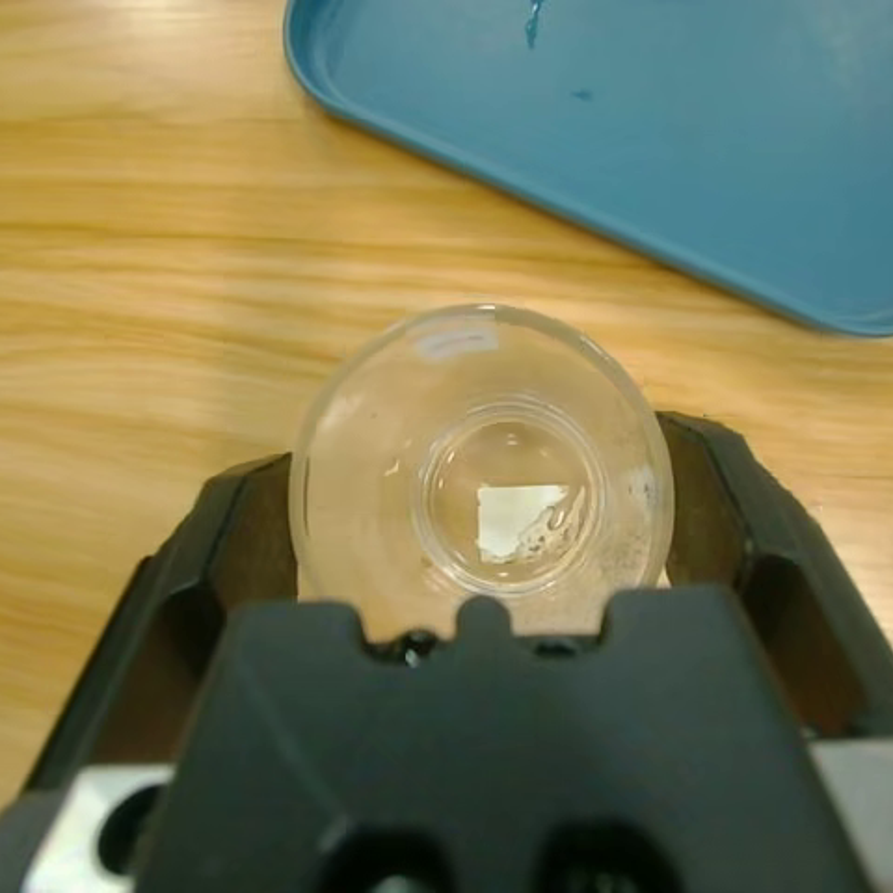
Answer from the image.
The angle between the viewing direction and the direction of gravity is 12°.
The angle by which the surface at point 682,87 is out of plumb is 89°.
